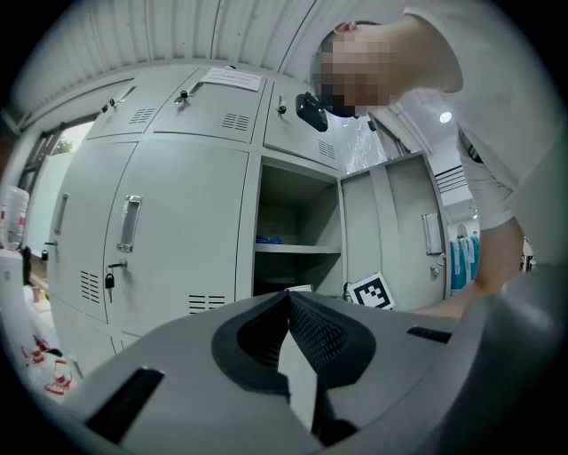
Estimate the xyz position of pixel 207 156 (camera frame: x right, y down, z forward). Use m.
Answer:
(-0.174, -0.156, 0.252)

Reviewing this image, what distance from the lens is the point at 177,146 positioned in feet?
0.749

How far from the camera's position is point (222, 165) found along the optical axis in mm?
263

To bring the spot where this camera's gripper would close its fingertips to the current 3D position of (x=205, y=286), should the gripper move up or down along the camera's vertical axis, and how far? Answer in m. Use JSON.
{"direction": "down", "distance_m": 0.056}

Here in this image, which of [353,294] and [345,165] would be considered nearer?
[353,294]

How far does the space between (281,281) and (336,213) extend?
0.452m

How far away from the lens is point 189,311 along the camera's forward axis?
19.1cm

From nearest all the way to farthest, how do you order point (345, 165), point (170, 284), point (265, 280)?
point (170, 284) → point (345, 165) → point (265, 280)

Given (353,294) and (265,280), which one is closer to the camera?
(353,294)

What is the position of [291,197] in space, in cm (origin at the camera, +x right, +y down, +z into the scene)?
(2.7, -13.6, 61.1)

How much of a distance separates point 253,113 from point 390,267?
21.58 inches

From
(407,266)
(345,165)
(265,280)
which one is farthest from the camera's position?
(265,280)

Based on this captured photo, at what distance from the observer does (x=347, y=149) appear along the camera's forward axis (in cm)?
55.4

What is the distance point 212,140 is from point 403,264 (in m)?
0.524

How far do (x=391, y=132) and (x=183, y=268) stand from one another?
5893 mm

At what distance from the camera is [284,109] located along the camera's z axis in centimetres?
31.9

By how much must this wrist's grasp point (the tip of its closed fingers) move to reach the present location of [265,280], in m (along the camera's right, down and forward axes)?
(-0.109, 0.218, 0.539)

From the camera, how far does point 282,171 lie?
1.209ft

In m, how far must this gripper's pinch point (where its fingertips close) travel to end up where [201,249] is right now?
0.199

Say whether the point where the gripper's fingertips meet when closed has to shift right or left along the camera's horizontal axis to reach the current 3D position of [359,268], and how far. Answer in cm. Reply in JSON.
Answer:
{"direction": "right", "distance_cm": 18.6}

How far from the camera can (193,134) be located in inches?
9.69

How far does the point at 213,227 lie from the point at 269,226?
0.468 meters

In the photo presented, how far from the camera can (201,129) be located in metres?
0.254

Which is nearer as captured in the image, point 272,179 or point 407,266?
point 407,266

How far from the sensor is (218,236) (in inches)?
9.40

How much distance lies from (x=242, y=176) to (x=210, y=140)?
125mm

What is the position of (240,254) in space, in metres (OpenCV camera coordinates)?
(-0.087, 0.054, 0.250)
